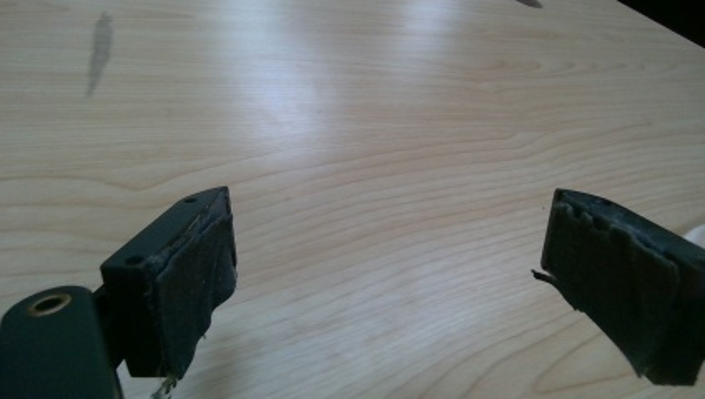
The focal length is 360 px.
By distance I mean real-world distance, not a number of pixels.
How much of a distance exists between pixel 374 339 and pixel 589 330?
94mm

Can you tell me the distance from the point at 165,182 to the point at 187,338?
0.096 metres

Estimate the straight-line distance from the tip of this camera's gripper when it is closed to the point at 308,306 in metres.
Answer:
0.042

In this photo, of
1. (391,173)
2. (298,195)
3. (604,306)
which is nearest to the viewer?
(604,306)

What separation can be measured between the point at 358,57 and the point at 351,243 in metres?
0.164

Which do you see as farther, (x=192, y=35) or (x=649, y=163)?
(x=649, y=163)

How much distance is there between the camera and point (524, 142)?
23.6 cm

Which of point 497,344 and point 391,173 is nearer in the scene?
point 497,344

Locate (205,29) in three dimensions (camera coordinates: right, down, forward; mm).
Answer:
(-98, -114, 240)

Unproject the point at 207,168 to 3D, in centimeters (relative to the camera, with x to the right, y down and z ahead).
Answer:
(-6.5, -1.4, 16.0)

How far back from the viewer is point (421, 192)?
0.597ft

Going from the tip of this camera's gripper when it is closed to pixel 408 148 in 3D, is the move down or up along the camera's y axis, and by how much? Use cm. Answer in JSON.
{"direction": "up", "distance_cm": 3.6}

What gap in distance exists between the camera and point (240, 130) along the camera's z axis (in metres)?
0.181

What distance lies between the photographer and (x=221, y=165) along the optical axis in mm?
163

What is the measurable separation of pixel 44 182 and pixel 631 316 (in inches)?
7.40

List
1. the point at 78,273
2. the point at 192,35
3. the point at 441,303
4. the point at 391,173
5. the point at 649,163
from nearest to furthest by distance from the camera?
the point at 78,273
the point at 441,303
the point at 391,173
the point at 192,35
the point at 649,163

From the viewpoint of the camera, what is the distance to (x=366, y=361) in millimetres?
120

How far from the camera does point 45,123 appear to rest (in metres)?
0.156

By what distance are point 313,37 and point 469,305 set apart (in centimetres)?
21.7

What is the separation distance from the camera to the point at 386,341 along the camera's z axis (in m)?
0.126

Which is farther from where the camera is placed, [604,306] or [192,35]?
[192,35]

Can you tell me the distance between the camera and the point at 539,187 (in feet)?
0.680

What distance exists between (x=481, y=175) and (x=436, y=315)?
0.095 meters

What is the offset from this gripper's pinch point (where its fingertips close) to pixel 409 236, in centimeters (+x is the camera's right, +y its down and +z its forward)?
(1.6, 0.9, 4.7)

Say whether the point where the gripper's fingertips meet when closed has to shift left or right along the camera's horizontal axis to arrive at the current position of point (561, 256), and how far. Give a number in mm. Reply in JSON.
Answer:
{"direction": "right", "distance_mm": 42}

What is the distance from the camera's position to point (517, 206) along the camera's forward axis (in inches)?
7.51

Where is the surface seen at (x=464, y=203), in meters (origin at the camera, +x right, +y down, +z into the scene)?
(0.057, 0.002, 0.183)
